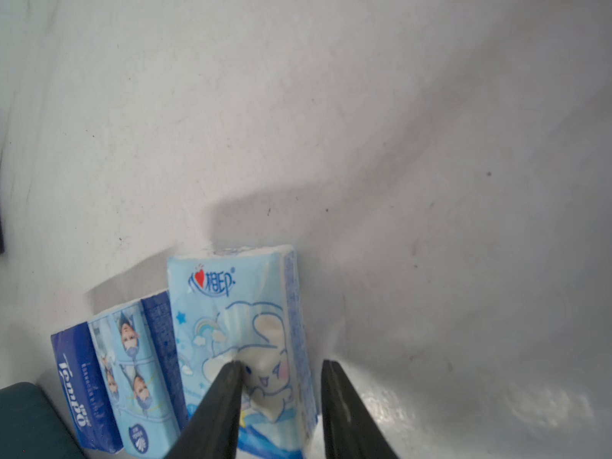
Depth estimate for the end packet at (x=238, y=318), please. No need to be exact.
approximately 9 centimetres

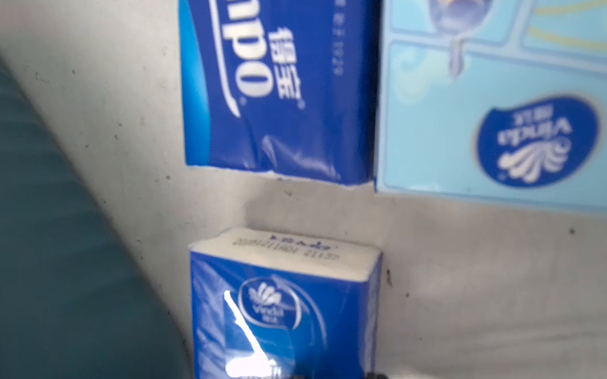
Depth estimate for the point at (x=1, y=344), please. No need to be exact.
approximately 10 centimetres

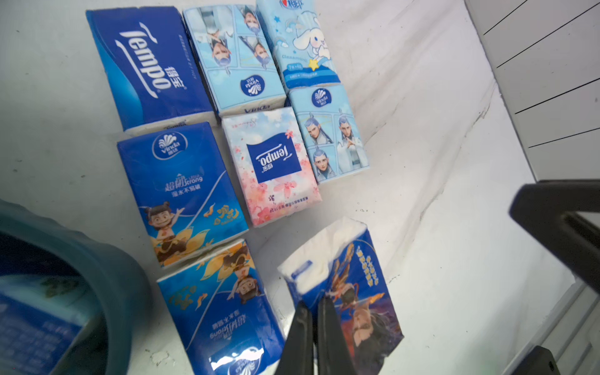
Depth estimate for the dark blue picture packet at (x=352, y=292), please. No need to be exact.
approximately 10 centimetres

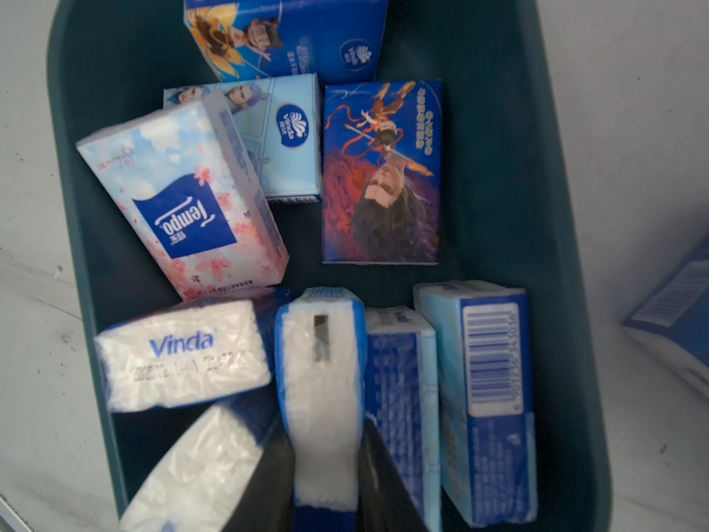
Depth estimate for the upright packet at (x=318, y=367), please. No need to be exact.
approximately 8 centimetres

